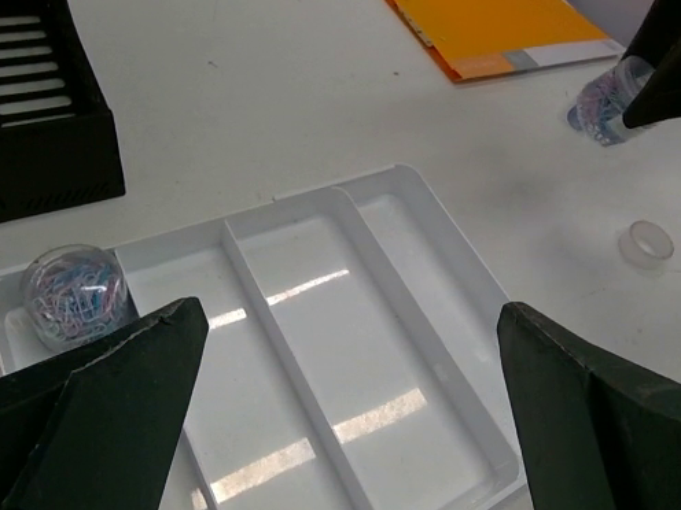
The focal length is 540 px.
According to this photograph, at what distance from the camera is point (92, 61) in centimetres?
52.8

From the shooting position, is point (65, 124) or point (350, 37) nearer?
point (65, 124)

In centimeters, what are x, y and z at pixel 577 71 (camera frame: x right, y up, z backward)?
(32.2, 24.9, -71.1)

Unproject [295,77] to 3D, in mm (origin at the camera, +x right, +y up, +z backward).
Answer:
(-47, 190, -578)

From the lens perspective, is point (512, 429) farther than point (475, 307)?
No

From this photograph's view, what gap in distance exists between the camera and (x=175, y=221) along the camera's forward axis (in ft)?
1.468

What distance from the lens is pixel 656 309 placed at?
50.3 cm

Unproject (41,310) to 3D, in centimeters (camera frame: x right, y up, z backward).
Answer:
(-17.8, -3.3, -32.9)

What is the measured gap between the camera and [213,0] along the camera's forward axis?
2.041 feet

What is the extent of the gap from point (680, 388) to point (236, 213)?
1.187 ft

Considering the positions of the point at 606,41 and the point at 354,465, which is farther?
the point at 606,41

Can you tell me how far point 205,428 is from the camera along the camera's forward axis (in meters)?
0.358

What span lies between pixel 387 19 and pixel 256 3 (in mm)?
165

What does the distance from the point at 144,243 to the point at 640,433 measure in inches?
14.50

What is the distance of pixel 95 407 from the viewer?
9.6 cm

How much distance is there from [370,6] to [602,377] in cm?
69.1

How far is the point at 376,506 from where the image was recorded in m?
0.351

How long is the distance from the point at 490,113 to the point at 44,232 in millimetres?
471

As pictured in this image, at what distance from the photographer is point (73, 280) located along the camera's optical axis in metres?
0.339

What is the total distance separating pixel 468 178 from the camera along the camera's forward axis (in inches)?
21.63

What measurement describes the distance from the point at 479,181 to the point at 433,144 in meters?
0.064

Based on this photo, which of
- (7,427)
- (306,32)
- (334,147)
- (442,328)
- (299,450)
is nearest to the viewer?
(7,427)

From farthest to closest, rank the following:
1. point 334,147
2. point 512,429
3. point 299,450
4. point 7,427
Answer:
point 334,147
point 512,429
point 299,450
point 7,427
